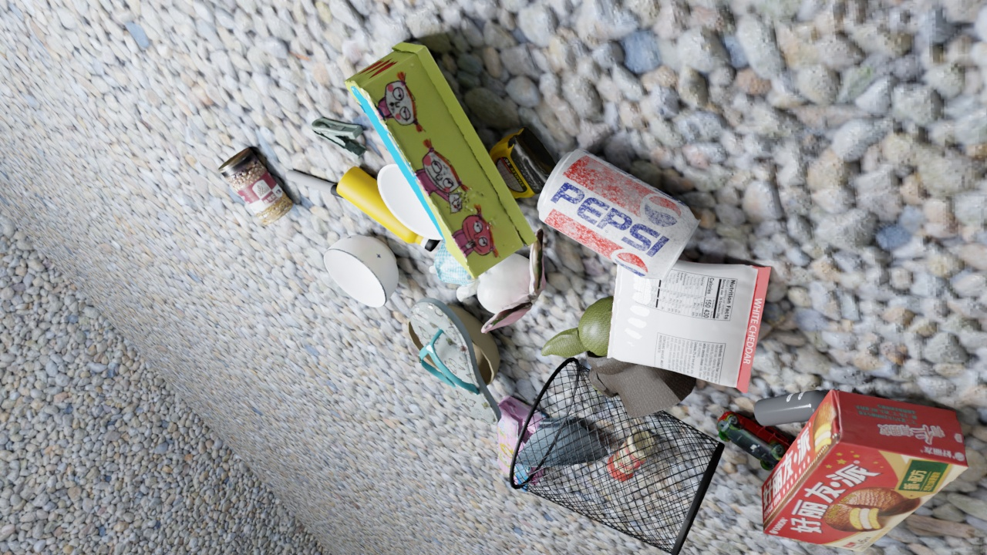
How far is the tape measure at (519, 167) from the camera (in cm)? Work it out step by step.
Edge pixels: (506, 135), (540, 192)
True span ≈ 6.7 cm
Span in the image = √((540 - 506)² + (192 - 135)²) = 66 px
Focal length ≈ 710 px
Distance from the camera = focal length × true span / span in the image = 710 × 6.7 / 66 = 72.1 cm
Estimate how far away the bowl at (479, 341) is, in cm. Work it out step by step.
Edge pixels: (409, 323), (499, 369)
True span ≈ 14.8 cm
Span in the image = √((499 - 409)² + (369 - 323)²) = 101 px
Distance from the camera = focal length × true span / span in the image = 710 × 14.8 / 101 = 104.0 cm
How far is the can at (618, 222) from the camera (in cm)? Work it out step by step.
Edge pixels: (548, 176), (682, 252)
True span ≈ 14.3 cm
Span in the image = √((682 - 548)² + (252 - 176)²) = 154 px
Distance from the camera = focal length × true span / span in the image = 710 × 14.3 / 154 = 65.9 cm
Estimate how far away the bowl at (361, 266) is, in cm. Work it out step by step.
Edge pixels: (337, 241), (391, 295)
True span ≈ 11.1 cm
Span in the image = √((391 - 337)² + (295 - 241)²) = 76 px
Distance from the camera = focal length × true span / span in the image = 710 × 11.1 / 76 = 103.7 cm
